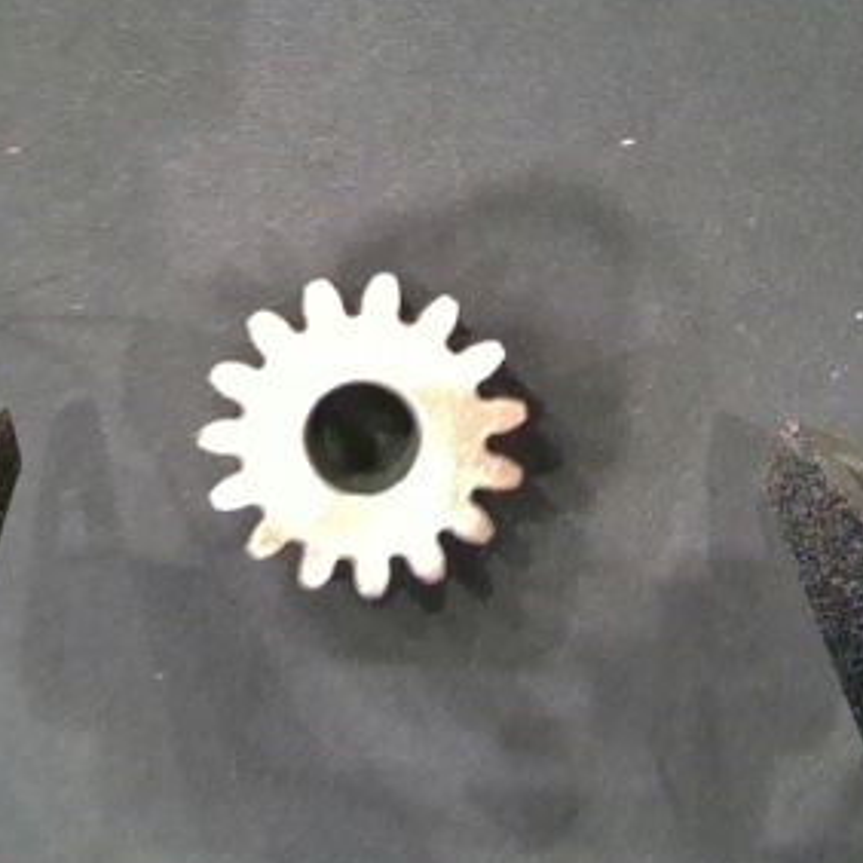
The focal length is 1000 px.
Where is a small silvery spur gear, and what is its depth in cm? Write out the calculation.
Pixel: (365, 423)
Edges: (222, 365), (471, 489)
Size in pixels = √((471 - 222)² + (489 - 365)²) = 278 px
Real size ≈ 3.6 cm
Distance = focal length · real size / size in pixels = 1000 · 3.6 / 278 = 12.9 cm
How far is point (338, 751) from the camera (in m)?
0.163
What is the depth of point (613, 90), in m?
0.142
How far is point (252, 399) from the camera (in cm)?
12.8
